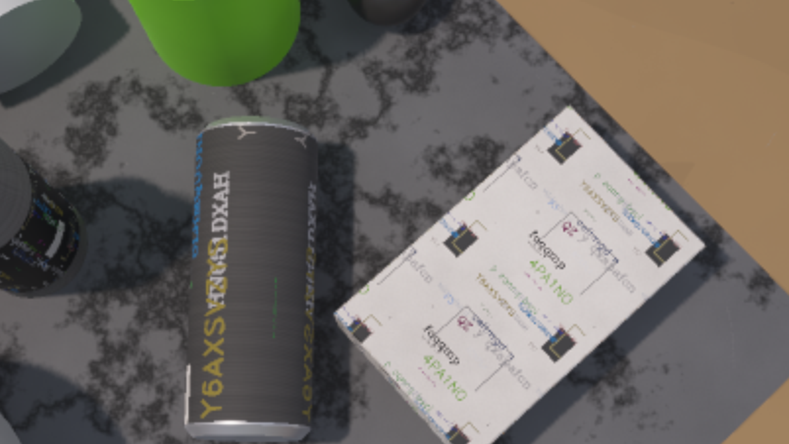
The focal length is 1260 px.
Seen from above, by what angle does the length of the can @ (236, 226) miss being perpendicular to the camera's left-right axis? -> 4 deg.
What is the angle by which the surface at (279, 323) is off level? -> 34 deg.
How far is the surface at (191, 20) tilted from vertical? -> 0 deg.
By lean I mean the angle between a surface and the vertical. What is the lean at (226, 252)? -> 72 deg.
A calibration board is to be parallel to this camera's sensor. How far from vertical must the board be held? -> 76 deg.
